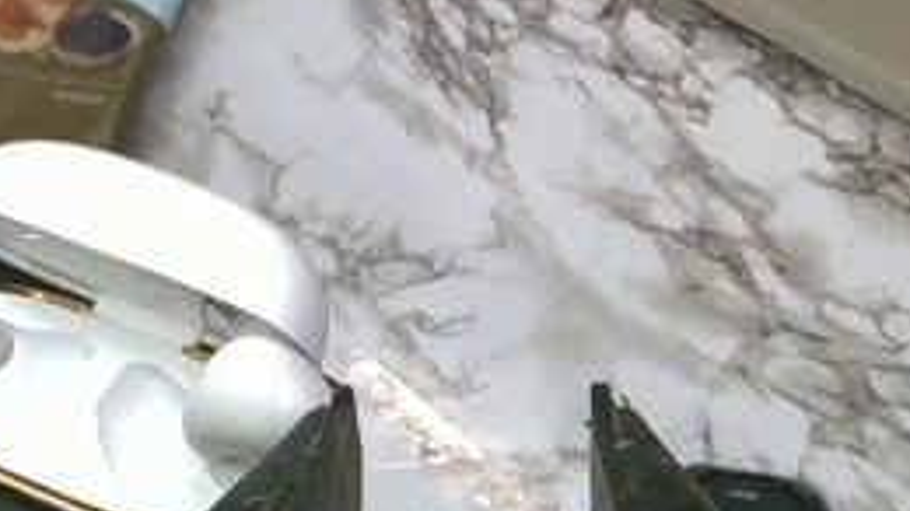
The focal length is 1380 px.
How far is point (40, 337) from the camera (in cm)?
17.1
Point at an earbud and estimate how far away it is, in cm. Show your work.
Pixel: (257, 386)
Edge pixels: (197, 449), (296, 350)
Size in the image = √((296 − 197)² + (449 − 350)²) = 140 px
Physical size ≈ 1.6 cm
Depth = focal length × physical size ÷ size in the image = 1380 × 1.6 ÷ 140 = 15.8 cm
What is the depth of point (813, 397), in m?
0.538
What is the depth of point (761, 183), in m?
0.583
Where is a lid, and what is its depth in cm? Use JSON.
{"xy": [110, 229], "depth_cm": 16.0}
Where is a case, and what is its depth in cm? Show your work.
Pixel: (54, 379)
Edge pixels: (28, 490), (171, 175)
Size in the image = √((171 − 28)² + (490 − 175)²) = 346 px
Physical size ≈ 4.2 cm
Depth = focal length × physical size ÷ size in the image = 1380 × 4.2 ÷ 346 = 16.8 cm
